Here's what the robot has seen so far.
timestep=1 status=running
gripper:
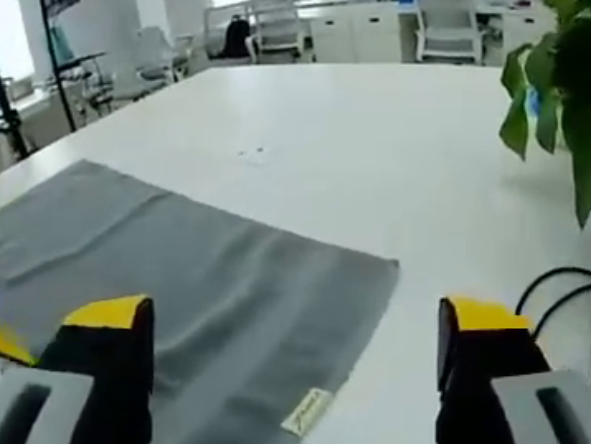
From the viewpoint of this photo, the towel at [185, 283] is 1.2 feet away.
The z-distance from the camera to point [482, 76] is 2.3 feet.
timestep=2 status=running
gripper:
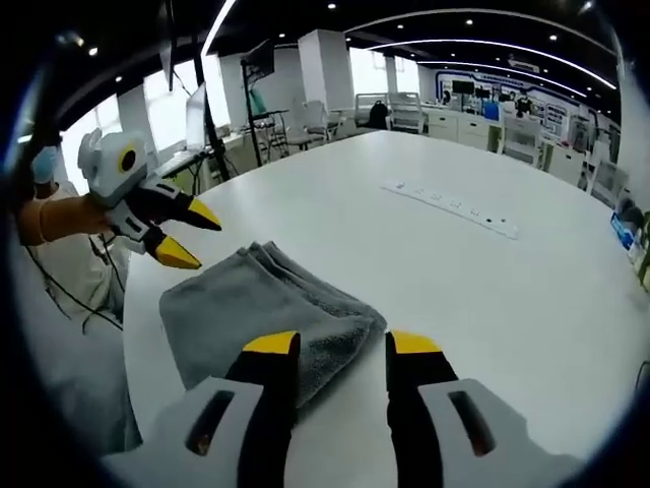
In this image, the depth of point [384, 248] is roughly 0.9 feet.
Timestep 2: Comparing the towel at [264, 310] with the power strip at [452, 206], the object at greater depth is the power strip.
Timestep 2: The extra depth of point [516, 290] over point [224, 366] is 0.2 feet.
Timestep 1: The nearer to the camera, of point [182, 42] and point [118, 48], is point [182, 42].
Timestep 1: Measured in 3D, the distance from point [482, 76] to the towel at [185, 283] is 2.6 feet.
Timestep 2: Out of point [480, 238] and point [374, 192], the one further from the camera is point [374, 192].
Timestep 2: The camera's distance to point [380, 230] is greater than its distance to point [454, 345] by 0.5 feet.
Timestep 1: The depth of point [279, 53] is 9.2 feet.
